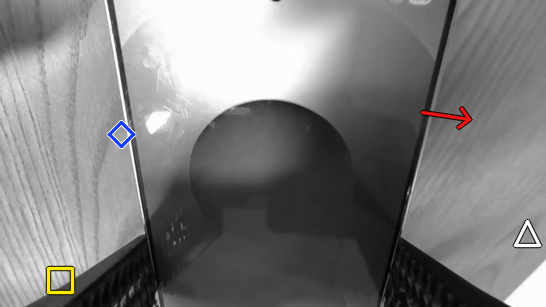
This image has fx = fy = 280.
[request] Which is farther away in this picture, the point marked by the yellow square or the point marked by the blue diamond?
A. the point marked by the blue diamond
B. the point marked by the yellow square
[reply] B
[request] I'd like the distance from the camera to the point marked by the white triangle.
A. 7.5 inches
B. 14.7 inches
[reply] B
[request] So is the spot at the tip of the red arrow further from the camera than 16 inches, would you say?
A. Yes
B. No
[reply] B
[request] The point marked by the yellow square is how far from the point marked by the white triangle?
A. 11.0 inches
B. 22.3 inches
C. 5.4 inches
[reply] B
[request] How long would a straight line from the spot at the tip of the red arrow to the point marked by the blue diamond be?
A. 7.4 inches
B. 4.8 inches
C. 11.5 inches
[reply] C
